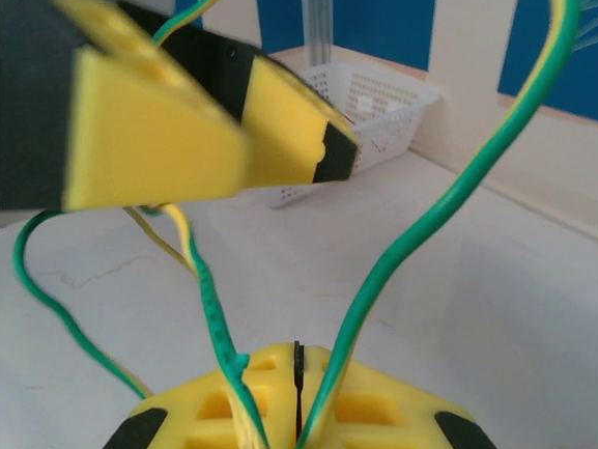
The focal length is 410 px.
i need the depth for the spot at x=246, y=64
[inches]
6.6
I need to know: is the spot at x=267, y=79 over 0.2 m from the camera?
No
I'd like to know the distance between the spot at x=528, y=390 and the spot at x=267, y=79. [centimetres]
34.5
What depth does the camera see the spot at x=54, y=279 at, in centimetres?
50.1
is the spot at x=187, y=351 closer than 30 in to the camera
Yes
